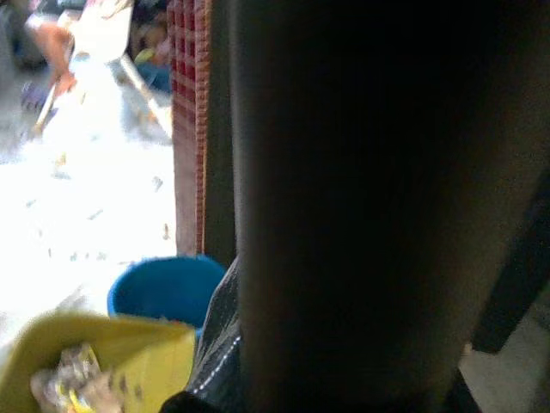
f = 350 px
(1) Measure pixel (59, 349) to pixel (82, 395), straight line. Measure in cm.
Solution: Straight line: 7.8 cm.
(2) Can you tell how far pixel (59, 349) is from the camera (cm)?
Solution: Its depth is about 52.4 cm.
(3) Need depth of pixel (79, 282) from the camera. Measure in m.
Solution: I'd say 1.108 m.
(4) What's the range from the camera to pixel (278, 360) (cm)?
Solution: Maybe 7.3 cm.
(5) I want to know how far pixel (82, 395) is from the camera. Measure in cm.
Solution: Roughly 49.4 cm from the viewpoint.
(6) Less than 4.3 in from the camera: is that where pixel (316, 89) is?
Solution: Yes.
